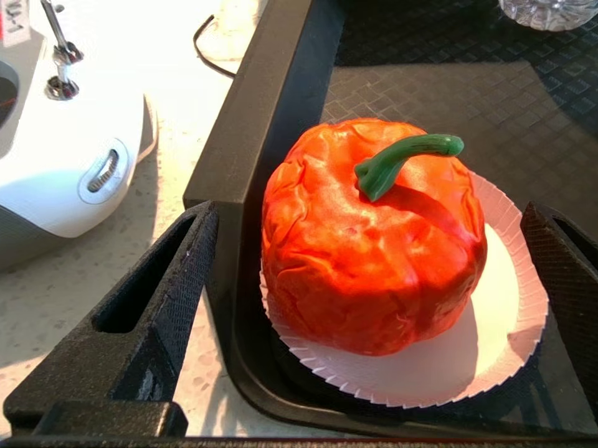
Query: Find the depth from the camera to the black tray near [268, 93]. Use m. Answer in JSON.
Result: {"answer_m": 0.186}
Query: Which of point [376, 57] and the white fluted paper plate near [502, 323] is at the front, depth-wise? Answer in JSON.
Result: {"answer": "white fluted paper plate near [502, 323]"}
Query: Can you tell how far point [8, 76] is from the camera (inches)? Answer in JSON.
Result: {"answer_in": 6.8}
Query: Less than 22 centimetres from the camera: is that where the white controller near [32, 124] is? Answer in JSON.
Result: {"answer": true}
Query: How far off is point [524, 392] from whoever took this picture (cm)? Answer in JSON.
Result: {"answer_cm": 13.8}
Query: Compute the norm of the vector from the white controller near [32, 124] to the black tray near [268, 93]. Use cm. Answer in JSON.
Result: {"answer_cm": 9.1}
